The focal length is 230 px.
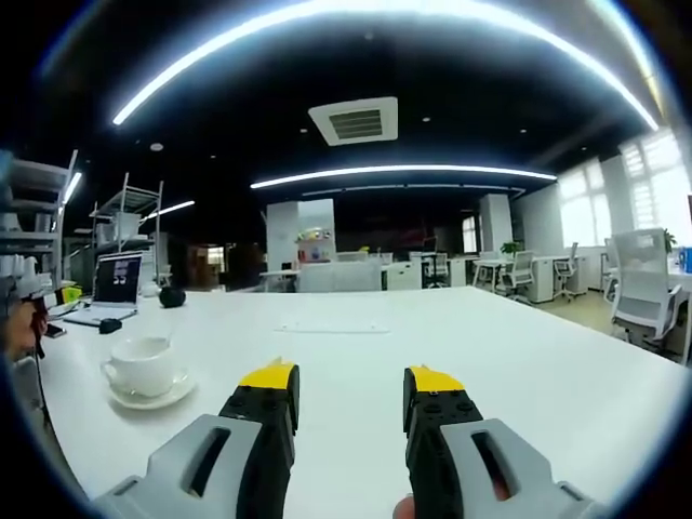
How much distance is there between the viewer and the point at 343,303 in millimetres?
871

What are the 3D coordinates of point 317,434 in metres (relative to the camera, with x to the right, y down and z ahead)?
(-0.035, 0.181, 0.187)

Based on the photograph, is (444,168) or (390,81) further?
(444,168)

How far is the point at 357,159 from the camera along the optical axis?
11.504ft

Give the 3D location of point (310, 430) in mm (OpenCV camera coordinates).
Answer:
(-42, 181, 192)

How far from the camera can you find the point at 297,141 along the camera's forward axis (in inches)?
110.27

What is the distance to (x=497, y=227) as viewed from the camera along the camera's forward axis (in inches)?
189.21

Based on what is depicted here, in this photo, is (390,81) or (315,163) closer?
(390,81)

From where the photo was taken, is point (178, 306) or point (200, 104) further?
point (200, 104)

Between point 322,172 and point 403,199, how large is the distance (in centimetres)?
214.2

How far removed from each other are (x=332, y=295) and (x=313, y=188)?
4347 millimetres

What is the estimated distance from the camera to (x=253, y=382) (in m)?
0.083

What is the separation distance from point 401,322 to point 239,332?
43.0cm

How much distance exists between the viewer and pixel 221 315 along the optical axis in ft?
2.256

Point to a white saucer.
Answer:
(147, 395)

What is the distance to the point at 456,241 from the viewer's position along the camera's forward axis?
5.086 meters

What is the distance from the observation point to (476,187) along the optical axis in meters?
4.811

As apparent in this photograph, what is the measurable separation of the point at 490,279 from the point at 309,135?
390.3 cm
